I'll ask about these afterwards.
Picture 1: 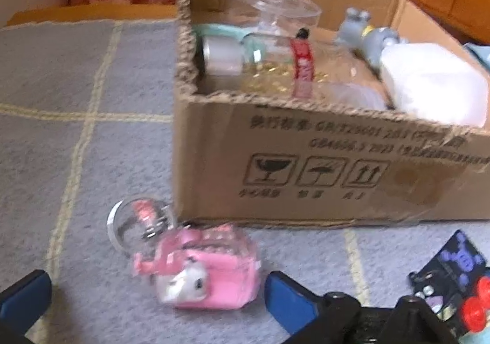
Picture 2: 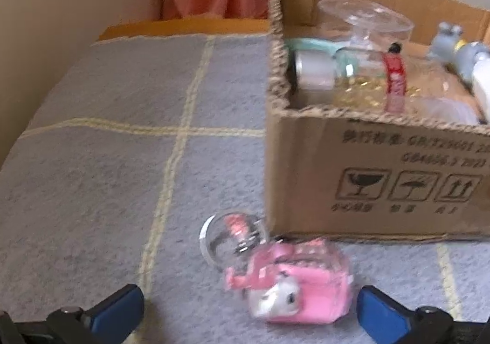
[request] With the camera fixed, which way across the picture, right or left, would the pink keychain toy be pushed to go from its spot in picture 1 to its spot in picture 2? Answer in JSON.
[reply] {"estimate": "right"}
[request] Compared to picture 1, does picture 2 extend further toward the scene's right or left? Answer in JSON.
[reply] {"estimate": "left"}
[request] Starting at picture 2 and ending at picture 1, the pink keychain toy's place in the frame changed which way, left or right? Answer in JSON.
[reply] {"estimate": "left"}
